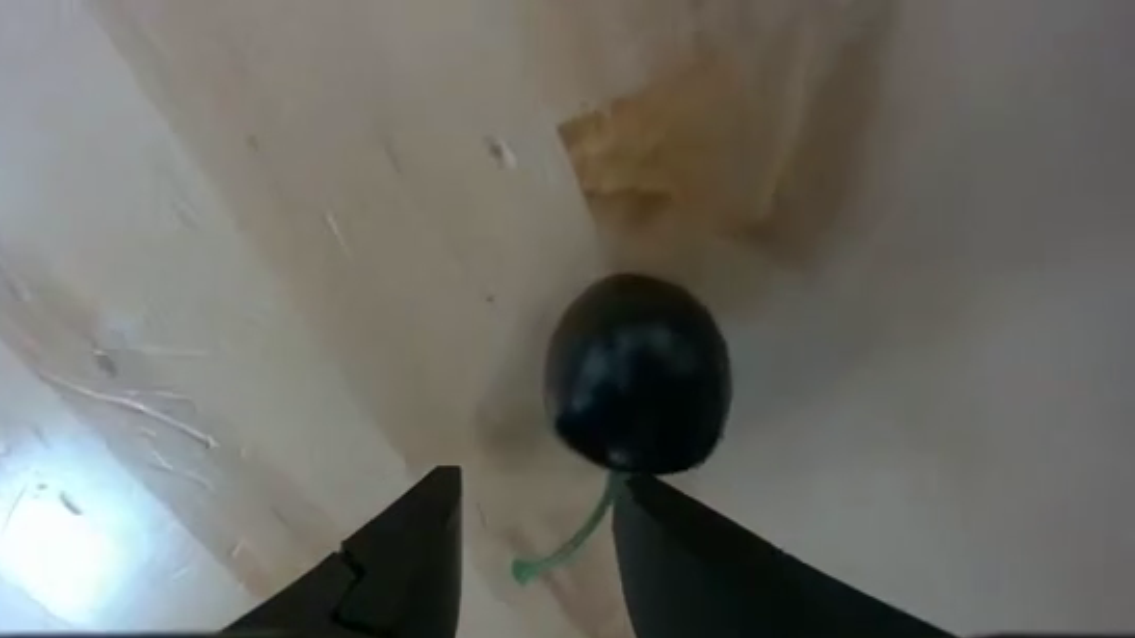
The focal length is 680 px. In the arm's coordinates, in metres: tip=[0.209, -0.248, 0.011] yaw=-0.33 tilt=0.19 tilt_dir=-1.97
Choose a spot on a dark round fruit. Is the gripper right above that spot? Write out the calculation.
Dark round fruit: at (639, 373)
Where the gripper would land: (531, 407)
Offset right in the image ≈ 0.015 m
Offset up in the image ≈ 0.019 m
Image right, in the arm's axes = (cos(yaw), sin(yaw)) = (cos(-0.33), sin(-0.33)) = (0.946, -0.324)
Image up, in the arm's axes = (-sin(yaw), cos(yaw)) = (0.324, 0.946)
Move = offset right × image right + offset up × image up = 0.015 × (0.946, -0.324) + 0.019 × (0.324, 0.946) = (0.020, 0.013) m
New position = tip + move = (0.209, -0.248) + (0.020, 0.013) = (0.229, -0.235) m
Length of the move = √(0.020² + 0.013²) = 0.024 m
Lined up (within 0.02 m)? 0.024 ≥ 0.02, so no
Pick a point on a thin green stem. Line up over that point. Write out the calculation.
Thin green stem: at (572, 545)
Where the gripper would land: (531, 407)
Offset right in the image ≈ 0.010 m
Offset up in the image ≈ -0.039 m
Image right, in the arm's axes = (cos(yaw), sin(yaw)) = (cos(-0.33), sin(-0.33)) = (0.946, -0.324)
Image up, in the arm's axes = (-sin(yaw), cos(yaw)) = (0.324, 0.946)
Move = offset right × image right + offset up × image up = 0.010 × (0.946, -0.324) + (-0.039) × (0.324, 0.946) = (-0.003, -0.040) m
New position = tip + move = (0.209, -0.248) + (-0.003, -0.040) = (0.206, -0.288) m
Length of the move = √((-0.003)² + (-0.040)²) = 0.040 m
Already lined up (within 0.02 m)? 0.040 ≥ 0.02, so no
